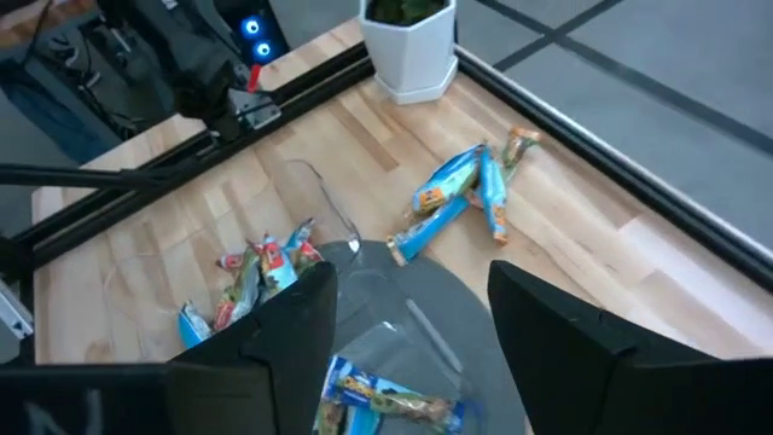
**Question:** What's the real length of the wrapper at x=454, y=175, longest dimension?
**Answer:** 10.3 cm

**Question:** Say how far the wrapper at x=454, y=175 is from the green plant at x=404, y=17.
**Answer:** 23.0 cm

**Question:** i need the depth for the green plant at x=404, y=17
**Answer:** 52.6 cm

